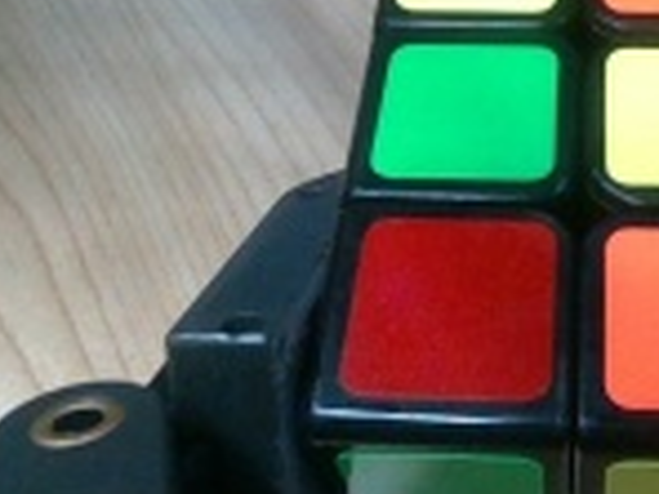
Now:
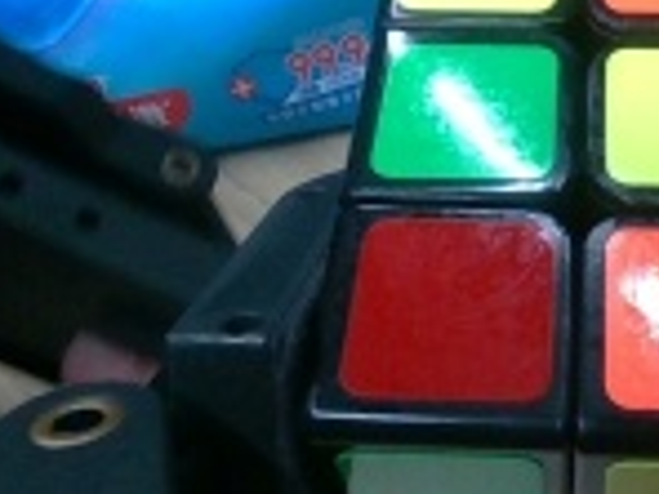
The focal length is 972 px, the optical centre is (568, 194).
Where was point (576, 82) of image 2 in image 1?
moved
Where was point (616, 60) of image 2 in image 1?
moved
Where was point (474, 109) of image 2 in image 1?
moved
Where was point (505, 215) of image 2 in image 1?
moved
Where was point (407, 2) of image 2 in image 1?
moved
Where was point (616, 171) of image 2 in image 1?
moved
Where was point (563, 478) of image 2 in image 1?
on the gripper
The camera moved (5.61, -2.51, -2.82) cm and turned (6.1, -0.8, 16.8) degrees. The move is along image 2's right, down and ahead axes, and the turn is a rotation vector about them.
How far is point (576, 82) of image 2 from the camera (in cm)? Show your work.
In image 1: it moved, so can't triangulate
Estimated depth ≈ 7.4 cm
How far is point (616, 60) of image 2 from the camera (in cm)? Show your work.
In image 1: it moved, so can't triangulate
Estimated depth ≈ 7.5 cm
